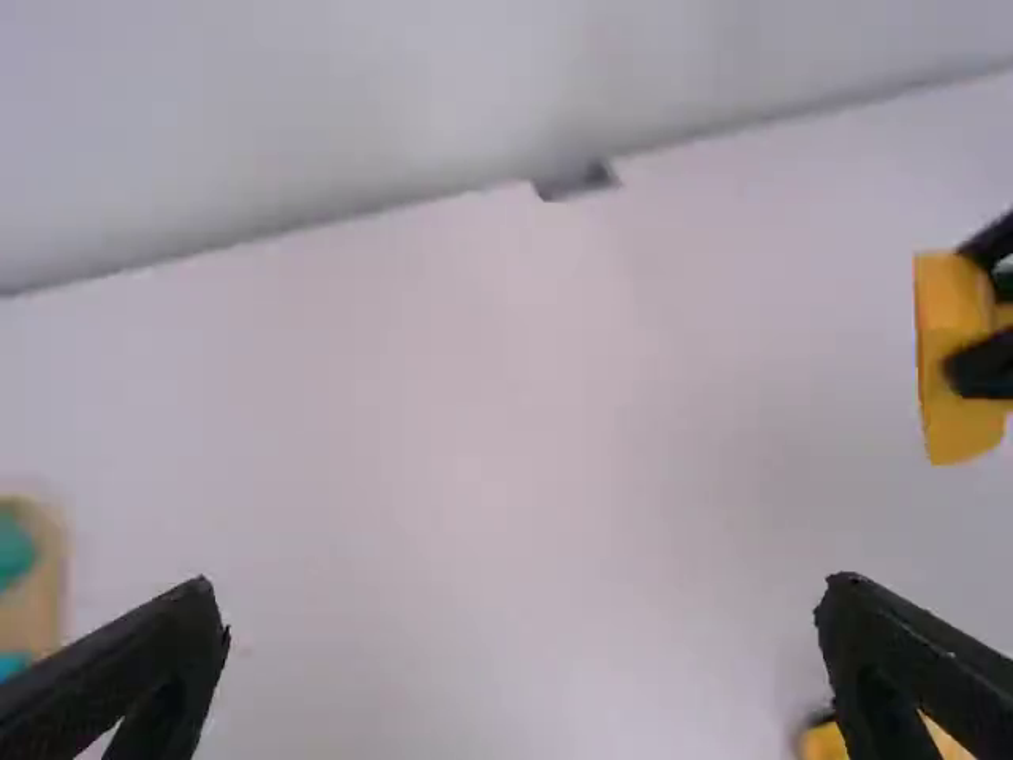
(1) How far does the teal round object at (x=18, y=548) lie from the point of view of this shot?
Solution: Depth: 30.3cm.
